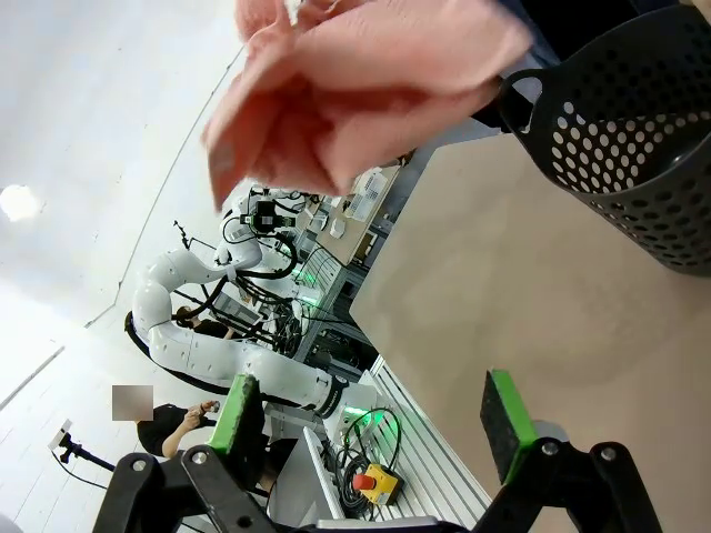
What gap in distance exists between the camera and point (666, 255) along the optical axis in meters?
0.319

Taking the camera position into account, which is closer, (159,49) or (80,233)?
(159,49)

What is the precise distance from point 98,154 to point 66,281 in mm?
1567

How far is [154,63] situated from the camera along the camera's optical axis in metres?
3.407

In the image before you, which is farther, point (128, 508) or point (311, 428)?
point (311, 428)

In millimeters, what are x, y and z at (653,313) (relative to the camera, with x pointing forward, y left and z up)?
(368, -337, -44)

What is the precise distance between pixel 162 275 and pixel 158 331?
0.542 ft

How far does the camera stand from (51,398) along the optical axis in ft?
8.330

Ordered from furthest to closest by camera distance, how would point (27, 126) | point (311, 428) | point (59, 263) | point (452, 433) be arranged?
point (59, 263) → point (27, 126) → point (311, 428) → point (452, 433)

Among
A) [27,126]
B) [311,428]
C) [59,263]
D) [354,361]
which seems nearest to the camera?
[311,428]

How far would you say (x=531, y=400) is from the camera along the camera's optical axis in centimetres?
48.0

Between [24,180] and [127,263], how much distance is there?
163.8cm

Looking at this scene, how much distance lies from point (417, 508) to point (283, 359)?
50.8 cm

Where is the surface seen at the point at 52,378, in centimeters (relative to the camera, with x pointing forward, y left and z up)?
(273.4, 267.4, -90.9)

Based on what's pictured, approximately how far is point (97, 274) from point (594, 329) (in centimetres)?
485.5

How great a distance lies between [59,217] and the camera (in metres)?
3.629

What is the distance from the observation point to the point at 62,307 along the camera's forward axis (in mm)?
3730

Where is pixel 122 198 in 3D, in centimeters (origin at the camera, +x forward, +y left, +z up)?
(382.0, 255.0, 83.5)

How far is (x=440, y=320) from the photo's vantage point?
30.51 inches

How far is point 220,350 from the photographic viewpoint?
0.955 metres

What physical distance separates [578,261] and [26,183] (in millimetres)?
5024

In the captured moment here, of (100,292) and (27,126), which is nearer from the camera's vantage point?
(27,126)

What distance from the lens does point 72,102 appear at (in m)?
3.236
